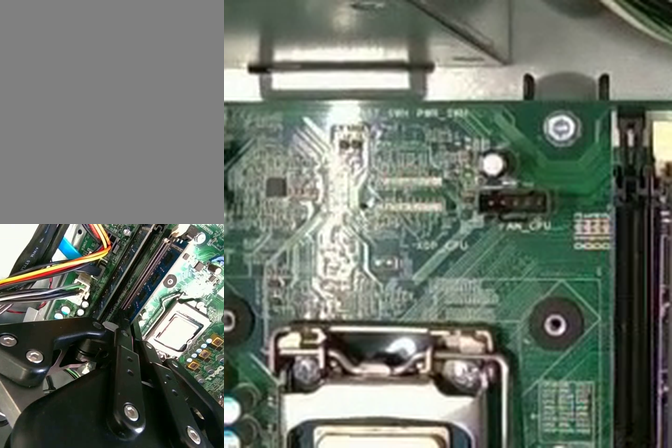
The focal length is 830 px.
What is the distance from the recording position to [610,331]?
17.9 cm

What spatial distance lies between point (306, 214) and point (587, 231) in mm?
63

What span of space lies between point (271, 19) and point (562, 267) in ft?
0.267

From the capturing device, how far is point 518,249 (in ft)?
0.608

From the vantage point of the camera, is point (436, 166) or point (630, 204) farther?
point (436, 166)

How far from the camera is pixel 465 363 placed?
188 mm

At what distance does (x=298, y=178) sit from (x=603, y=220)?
0.070 m

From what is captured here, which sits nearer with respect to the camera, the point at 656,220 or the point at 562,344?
the point at 656,220

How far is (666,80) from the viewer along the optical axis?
18.3 centimetres

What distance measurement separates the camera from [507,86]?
19.1 cm

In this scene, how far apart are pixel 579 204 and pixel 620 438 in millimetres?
50

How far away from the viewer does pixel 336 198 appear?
0.195 m

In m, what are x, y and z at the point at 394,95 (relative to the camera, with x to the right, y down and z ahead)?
(-0.012, -0.029, 0.193)

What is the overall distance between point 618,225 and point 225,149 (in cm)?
9.2

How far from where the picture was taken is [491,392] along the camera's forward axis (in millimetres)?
187

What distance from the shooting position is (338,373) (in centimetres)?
19.3

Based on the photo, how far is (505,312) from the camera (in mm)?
187

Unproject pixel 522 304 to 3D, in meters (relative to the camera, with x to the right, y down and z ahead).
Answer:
(0.017, 0.018, 0.186)

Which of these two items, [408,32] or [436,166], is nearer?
[408,32]

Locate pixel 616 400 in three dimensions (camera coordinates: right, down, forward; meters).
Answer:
(0.034, 0.036, 0.167)

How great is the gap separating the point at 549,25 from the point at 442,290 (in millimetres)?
65
